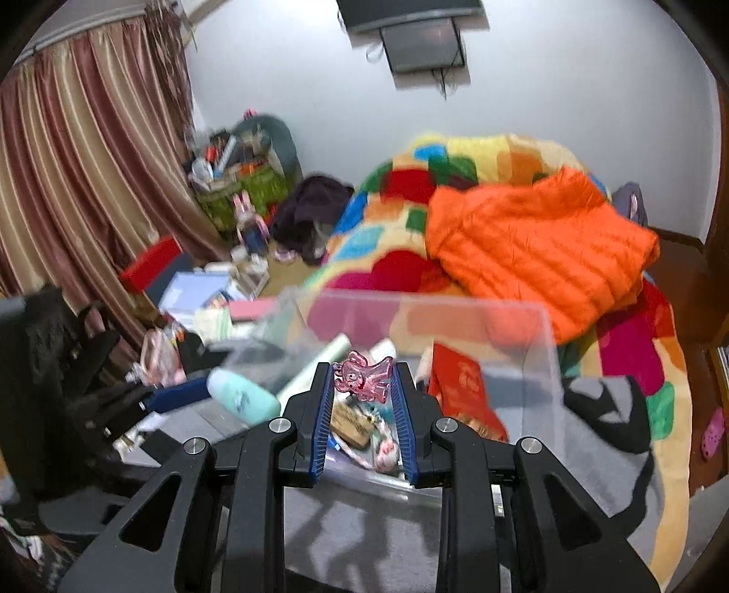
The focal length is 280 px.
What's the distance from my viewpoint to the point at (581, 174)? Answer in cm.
40.4
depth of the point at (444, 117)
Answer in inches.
49.6
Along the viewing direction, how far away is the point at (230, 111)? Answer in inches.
60.4
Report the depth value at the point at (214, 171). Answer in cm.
158.4
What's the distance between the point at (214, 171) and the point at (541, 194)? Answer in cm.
188.4
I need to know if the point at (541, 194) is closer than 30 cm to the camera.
No.
